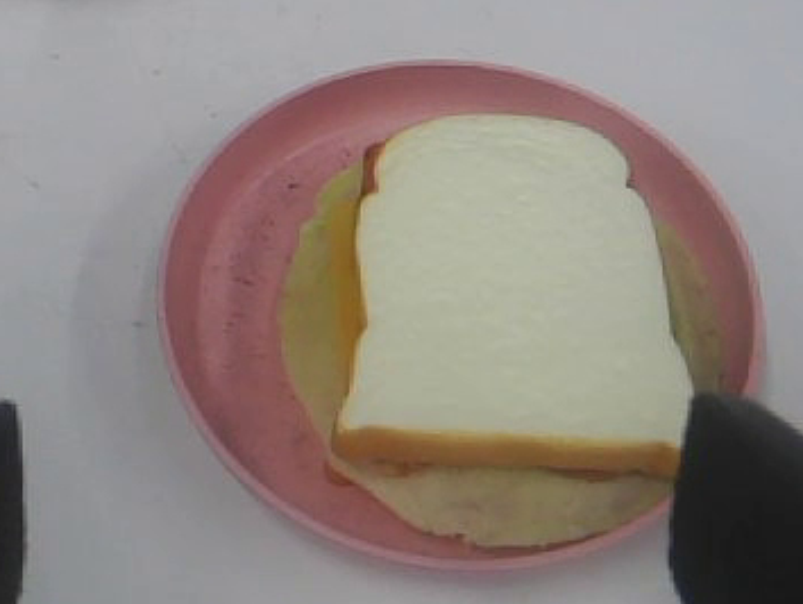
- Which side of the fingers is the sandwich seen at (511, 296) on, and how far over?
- Right by 5.7cm.
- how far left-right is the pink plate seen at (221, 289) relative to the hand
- Left by 4.2cm.
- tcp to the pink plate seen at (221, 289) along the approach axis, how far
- About 27.6cm.
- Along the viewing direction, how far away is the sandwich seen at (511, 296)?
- About 36.2cm.
